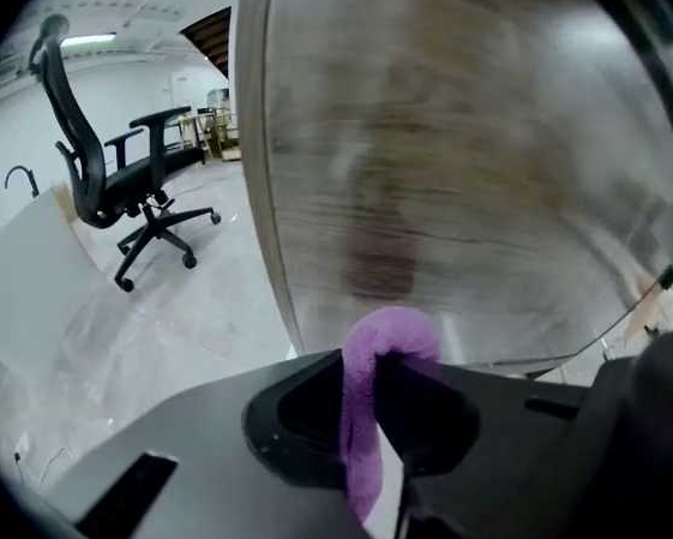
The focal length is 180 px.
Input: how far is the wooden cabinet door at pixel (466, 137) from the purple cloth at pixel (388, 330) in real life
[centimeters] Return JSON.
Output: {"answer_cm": 11.2}
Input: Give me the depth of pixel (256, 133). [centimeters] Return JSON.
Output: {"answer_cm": 8.8}
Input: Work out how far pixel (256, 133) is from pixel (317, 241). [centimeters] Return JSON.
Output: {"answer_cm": 8.4}
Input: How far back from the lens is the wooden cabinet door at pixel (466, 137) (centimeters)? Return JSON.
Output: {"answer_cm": 6.8}
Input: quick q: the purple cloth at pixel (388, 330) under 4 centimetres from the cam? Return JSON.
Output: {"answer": false}
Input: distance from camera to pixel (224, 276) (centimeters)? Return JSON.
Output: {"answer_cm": 69.7}
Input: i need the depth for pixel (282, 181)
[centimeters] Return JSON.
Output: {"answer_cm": 10.7}
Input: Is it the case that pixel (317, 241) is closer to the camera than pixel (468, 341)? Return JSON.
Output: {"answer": true}
